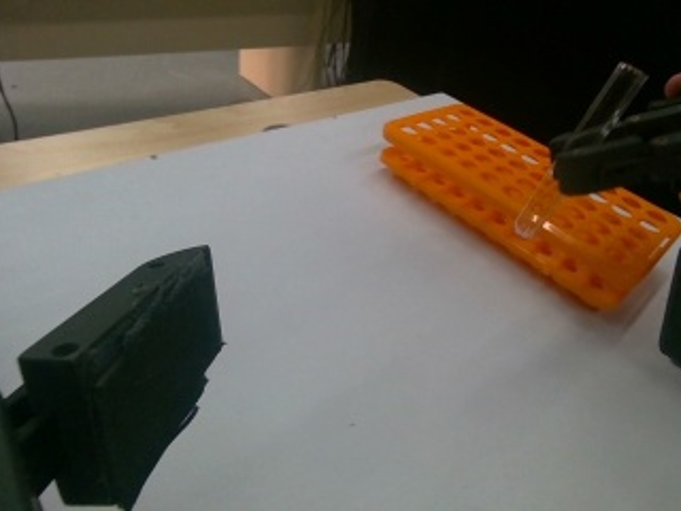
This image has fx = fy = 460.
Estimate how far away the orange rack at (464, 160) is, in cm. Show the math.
Real size ≈ 24.0 cm
Edge pixels: (386, 124), (648, 270)
Size in the image = sqrt((648 - 386)^2 + (270 - 124)^2) = 300 px
Distance from the camera = focal length * real size / size in the image = 460 * 24.0 / 300 = 36.8 cm
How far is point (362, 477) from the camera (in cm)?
21.4
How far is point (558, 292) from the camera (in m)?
0.353
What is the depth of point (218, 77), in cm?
218.8
